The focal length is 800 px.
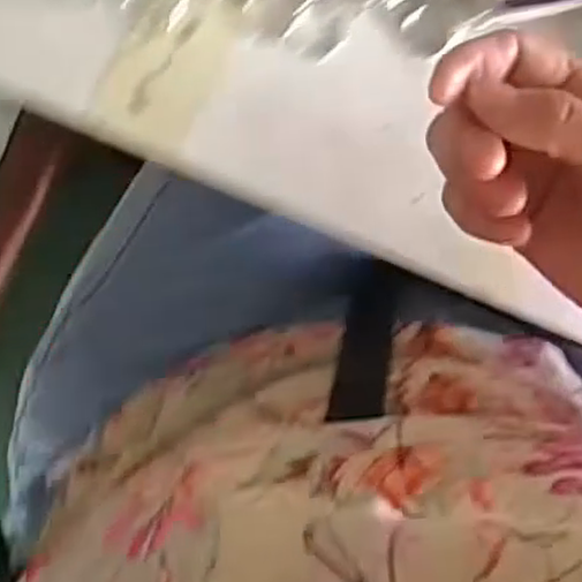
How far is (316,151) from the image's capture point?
385 mm

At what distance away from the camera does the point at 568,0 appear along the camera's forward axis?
373mm

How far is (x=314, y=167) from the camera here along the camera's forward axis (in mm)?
387

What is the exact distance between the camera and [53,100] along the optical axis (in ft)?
1.161

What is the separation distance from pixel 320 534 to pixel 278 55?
219mm

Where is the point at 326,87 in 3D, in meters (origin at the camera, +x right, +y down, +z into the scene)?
(0.017, -0.099, 0.377)

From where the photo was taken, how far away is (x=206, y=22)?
36.0 cm

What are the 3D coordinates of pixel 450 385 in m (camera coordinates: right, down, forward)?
(0.070, 0.039, 0.366)

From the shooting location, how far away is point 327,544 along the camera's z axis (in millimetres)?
243

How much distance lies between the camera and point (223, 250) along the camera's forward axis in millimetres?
454

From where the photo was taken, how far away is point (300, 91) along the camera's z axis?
37.6cm

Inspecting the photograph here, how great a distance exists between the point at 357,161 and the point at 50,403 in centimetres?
21.1

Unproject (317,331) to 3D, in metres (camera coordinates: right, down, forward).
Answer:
(0.014, 0.017, 0.411)

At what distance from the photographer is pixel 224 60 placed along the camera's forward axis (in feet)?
1.200
